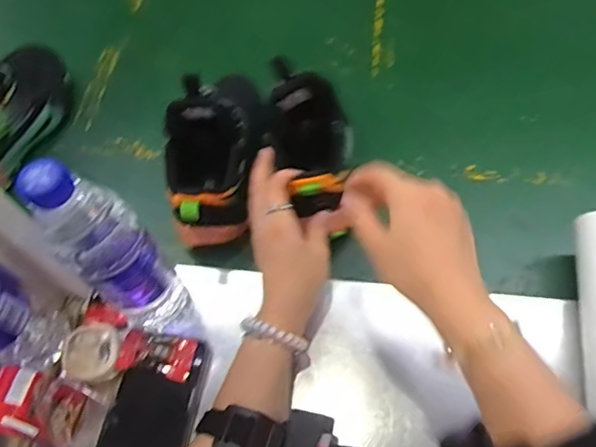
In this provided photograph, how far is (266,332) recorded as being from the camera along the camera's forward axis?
454 mm

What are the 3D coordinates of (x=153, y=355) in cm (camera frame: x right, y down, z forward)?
(-12.9, 11.9, 49.0)

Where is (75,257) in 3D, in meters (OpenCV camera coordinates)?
(-0.172, 0.026, 0.429)

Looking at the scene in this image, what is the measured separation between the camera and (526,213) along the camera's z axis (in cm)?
58.4

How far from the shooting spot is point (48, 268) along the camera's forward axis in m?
0.490

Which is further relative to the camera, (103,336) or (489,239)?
(489,239)

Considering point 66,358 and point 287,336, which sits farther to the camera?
point 66,358

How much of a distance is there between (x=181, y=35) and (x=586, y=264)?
0.606 m

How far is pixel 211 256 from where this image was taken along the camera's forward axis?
57.6cm

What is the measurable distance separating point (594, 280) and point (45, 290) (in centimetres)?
50.5

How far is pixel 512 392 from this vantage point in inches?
11.87

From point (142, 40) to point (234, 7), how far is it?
149 millimetres

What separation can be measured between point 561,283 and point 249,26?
0.583 metres

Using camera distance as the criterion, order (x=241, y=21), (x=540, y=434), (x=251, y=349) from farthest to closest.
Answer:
(x=241, y=21) > (x=251, y=349) > (x=540, y=434)

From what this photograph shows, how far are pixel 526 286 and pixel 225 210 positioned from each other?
1.047 feet

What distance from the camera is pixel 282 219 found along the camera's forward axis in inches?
18.81

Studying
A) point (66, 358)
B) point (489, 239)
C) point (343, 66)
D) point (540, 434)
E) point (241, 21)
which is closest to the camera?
point (540, 434)

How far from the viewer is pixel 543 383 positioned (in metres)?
0.296

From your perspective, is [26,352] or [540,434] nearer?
[540,434]

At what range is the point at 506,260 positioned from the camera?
1.837 ft

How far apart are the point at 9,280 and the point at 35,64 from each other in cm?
34.5

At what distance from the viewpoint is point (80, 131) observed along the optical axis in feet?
2.298

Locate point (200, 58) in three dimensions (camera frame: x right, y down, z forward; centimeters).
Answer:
(-14.2, -24.1, 79.6)
